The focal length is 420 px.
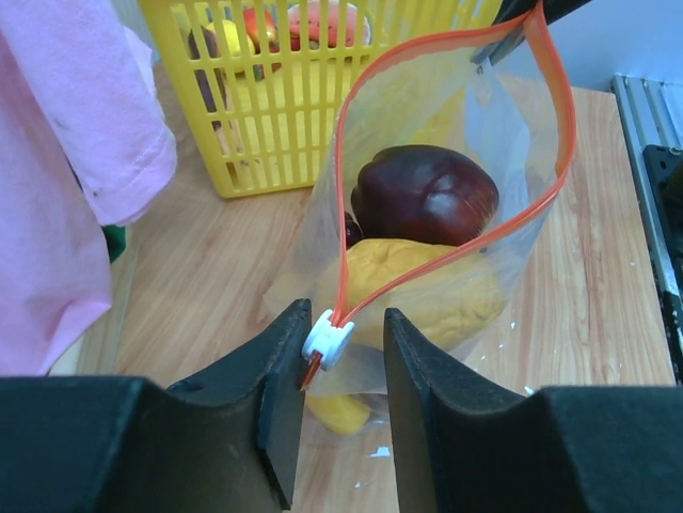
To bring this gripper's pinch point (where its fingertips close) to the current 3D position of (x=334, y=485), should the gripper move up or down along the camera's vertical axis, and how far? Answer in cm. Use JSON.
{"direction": "down", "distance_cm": 13.9}

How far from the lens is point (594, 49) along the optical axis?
26.85 inches

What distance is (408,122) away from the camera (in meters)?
0.243

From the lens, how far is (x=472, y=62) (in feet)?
0.729

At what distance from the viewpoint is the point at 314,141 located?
42.0 centimetres

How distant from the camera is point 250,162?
417 millimetres

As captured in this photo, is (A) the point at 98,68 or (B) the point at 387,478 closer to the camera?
(A) the point at 98,68

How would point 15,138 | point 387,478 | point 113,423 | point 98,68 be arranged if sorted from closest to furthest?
point 113,423
point 98,68
point 15,138
point 387,478

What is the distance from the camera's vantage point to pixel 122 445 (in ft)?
0.103

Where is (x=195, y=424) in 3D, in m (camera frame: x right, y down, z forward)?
(-0.016, 0.018, 0.045)

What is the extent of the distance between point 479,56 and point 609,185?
38.5 centimetres

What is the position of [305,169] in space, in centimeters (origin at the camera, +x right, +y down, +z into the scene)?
(-4.5, -9.7, 44.7)

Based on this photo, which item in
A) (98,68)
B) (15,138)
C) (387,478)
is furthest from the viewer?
(387,478)

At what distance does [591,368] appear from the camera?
1.157ft

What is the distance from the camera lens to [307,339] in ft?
0.410

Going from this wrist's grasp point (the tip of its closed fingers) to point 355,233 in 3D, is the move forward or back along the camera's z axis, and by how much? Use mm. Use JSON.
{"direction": "forward", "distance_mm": 99}

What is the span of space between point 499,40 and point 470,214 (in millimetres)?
91

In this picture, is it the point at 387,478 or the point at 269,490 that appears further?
the point at 387,478

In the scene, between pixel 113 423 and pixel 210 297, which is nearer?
pixel 113 423

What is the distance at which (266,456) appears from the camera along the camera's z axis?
7.0 cm

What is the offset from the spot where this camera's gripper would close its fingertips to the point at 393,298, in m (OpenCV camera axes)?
(0.019, -0.003, 0.021)

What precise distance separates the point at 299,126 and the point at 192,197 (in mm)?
144

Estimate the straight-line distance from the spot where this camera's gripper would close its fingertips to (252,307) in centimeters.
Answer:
24.6

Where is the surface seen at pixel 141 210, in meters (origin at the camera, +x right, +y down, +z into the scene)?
(-0.113, -0.027, 0.226)

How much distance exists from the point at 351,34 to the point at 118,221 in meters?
0.236

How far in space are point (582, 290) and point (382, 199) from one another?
0.278 metres

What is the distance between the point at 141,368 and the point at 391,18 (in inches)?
13.68
